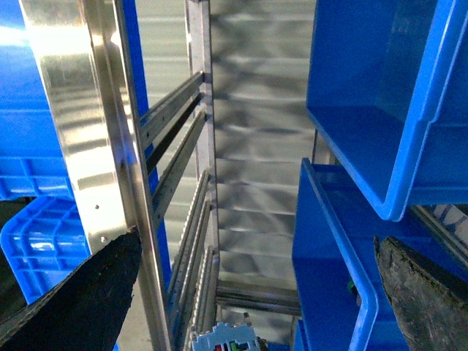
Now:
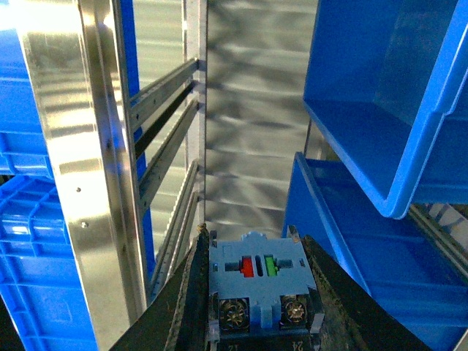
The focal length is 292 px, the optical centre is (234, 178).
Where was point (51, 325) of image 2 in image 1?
hidden
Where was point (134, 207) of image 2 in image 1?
[148, 219]
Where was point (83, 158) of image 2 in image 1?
[100, 177]
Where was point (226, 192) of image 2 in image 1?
[237, 200]
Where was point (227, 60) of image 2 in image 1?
[231, 71]
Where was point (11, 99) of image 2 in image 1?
[34, 128]
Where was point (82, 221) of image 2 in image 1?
[102, 236]
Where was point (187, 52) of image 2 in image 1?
[193, 66]
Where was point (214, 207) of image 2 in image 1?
[227, 215]
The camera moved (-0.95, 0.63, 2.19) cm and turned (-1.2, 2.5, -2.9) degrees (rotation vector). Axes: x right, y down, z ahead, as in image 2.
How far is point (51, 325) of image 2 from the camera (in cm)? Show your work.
Same point in image 1: hidden, so can't triangulate
Estimated depth ≈ 48.1 cm
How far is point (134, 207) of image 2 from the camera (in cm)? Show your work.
Same point in image 1: (148, 219)
Lens distortion: small
Corrected for the turn = (148, 219) rotated by (1.2, -2.5, 2.9) degrees = (132, 209)
Parallax in x = 132 − 134 = -2 px, too small to triangulate
Estimated depth ≈ 38.6 cm
